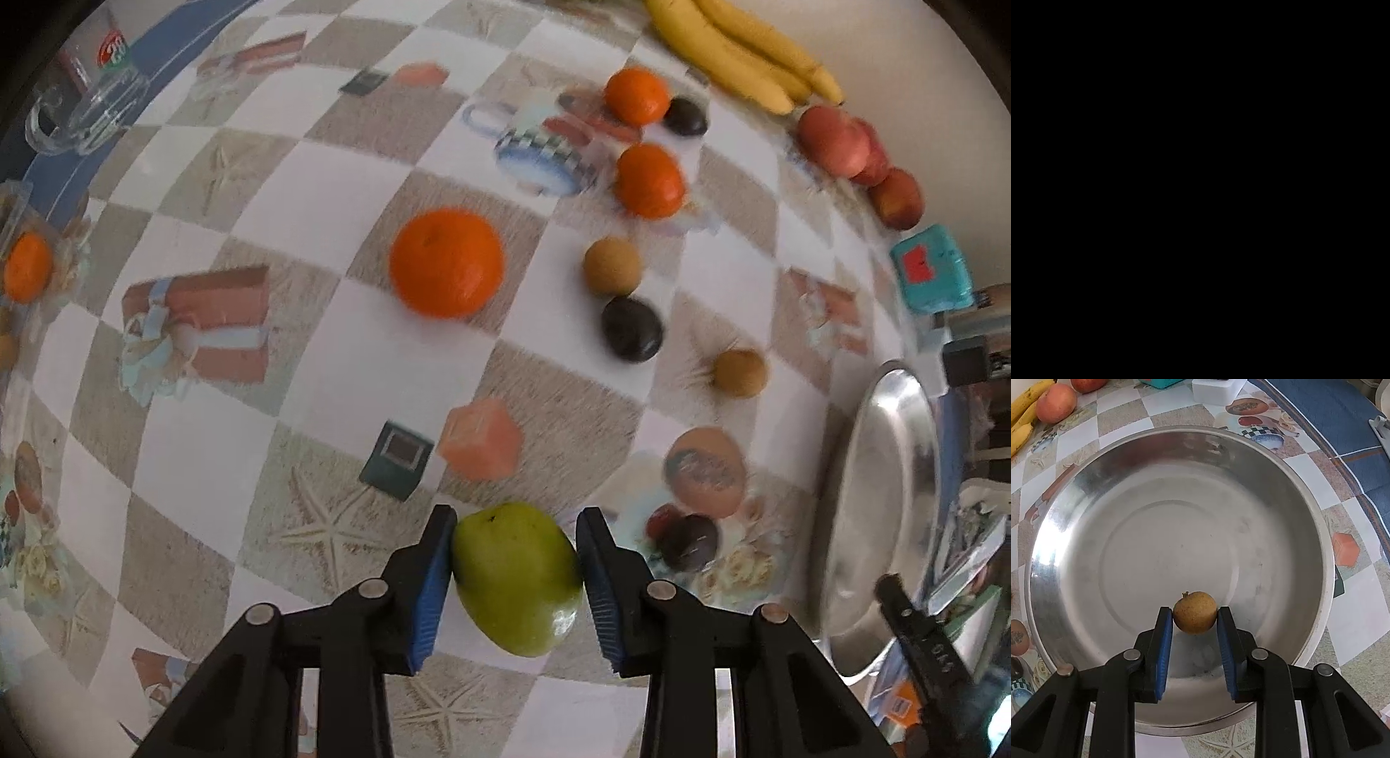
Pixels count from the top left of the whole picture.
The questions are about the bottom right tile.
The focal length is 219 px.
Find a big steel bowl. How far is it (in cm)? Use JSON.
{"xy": [1179, 526], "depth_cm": 17.6}
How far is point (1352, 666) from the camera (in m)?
0.122
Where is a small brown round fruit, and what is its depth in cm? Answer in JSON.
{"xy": [1195, 613], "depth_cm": 11.4}
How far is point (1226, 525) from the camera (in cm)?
17.0
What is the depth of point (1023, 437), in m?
0.245
